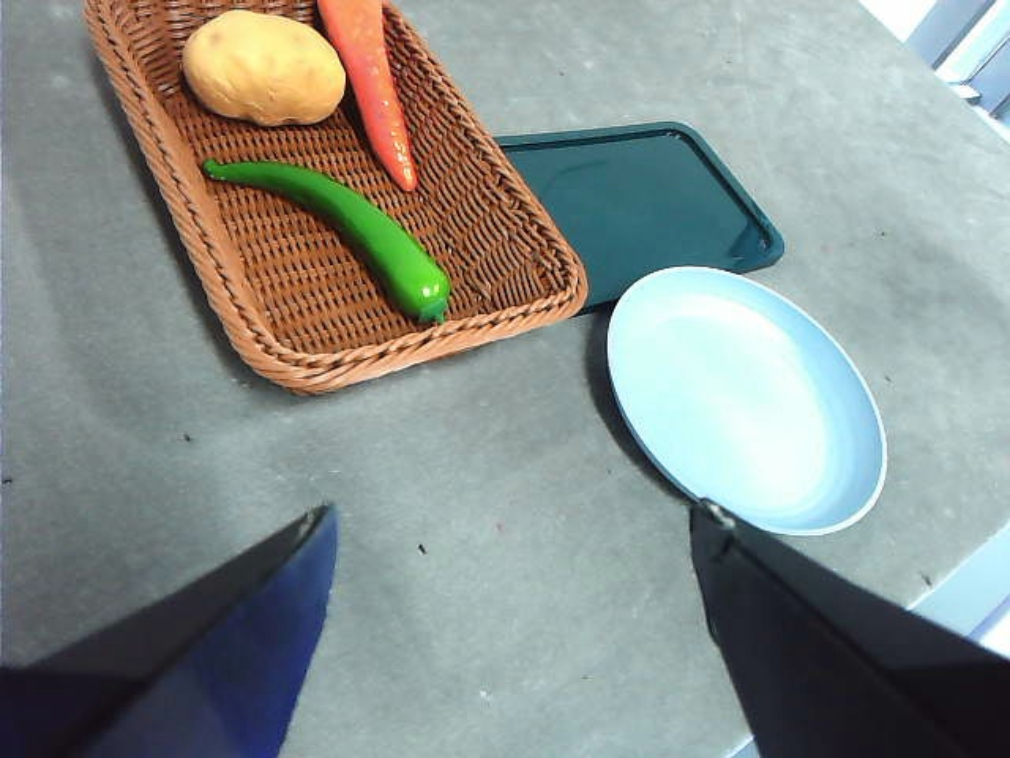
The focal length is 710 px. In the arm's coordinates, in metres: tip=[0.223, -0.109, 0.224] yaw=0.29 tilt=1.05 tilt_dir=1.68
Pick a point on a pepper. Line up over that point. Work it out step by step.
Pepper: pixel (376, 240)
Where the gripper would land: (365, 754)
Error right in the picture ~ -0.031 m
Error up in the picture ~ 0.241 m
Picture right, in the arm's axes = (cos(yaw), sin(yaw)) = (cos(0.29), sin(0.29)) = (0.958, 0.286)
Picture up, in the arm's axes = (-sin(yaw), cos(yaw)) = (-0.286, 0.958)
Move = error right * picture right + error up * picture up = -0.031 * (0.958, 0.286) + 0.241 * (-0.286, 0.958) = (-0.099, 0.222) m
New position = tip + move = (0.223, -0.109) + (-0.099, 0.222) = (0.124, 0.113) m
Length of the move = sqrt((-0.099)**2 + 0.222**2) = 0.243 m
Already lined up (within 0.02 m)? 0.243 >= 0.02, so no
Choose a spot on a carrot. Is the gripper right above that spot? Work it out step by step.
Carrot: pixel (374, 82)
Where the gripper would land: (365, 754)
Error right in the picture ~ -0.049 m
Error up in the picture ~ 0.359 m
Picture right, in the arm's axes = (cos(yaw), sin(yaw)) = (cos(0.29), sin(0.29)) = (0.958, 0.286)
Picture up, in the arm's axes = (-sin(yaw), cos(yaw)) = (-0.286, 0.958)
Move = error right * picture right + error up * picture up = -0.049 * (0.958, 0.286) + 0.359 * (-0.286, 0.958) = (-0.150, 0.330) m
New position = tip + move = (0.223, -0.109) + (-0.150, 0.330) = (0.073, 0.221) m
Length of the move = sqrt((-0.150)**2 + 0.330**2) = 0.362 m
Lined up (within 0.02 m)? 0.362 >= 0.02, so no
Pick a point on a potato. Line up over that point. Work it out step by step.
Potato: pixel (264, 67)
Where the gripper would land: (365, 754)
Error right in the picture ~ -0.110 m
Error up in the picture ~ 0.334 m
Picture right, in the arm's axes = (cos(yaw), sin(yaw)) = (cos(0.29), sin(0.29)) = (0.958, 0.286)
Picture up, in the arm's axes = (-sin(yaw), cos(yaw)) = (-0.286, 0.958)
Move = error right * picture right + error up * picture up = -0.110 * (0.958, 0.286) + 0.334 * (-0.286, 0.958) = (-0.201, 0.289) m
New position = tip + move = (0.223, -0.109) + (-0.201, 0.289) = (0.022, 0.180) m
Length of the move = sqrt((-0.201)**2 + 0.289**2) = 0.352 m
Already lined up (within 0.02 m)? 0.352 >= 0.02, so no
